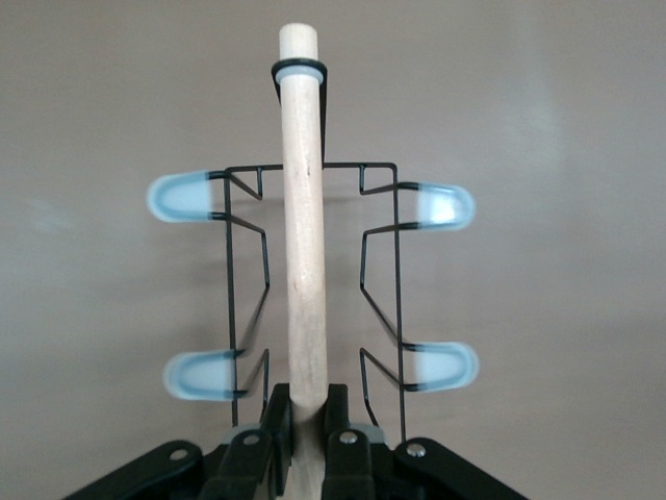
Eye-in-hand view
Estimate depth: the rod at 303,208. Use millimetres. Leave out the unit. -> 137
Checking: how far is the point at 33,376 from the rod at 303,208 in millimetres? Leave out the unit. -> 382
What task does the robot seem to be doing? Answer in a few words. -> Gripping a wooden rod
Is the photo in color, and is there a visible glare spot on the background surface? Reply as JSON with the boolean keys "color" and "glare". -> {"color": true, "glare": true}
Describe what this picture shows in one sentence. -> A black gripper holds a pale wooden rod in front of a black wire frame with four translucent light-blue tips, against a plain greyish surface.
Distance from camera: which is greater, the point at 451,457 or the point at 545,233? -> point at 545,233
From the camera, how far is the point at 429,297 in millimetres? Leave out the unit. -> 407
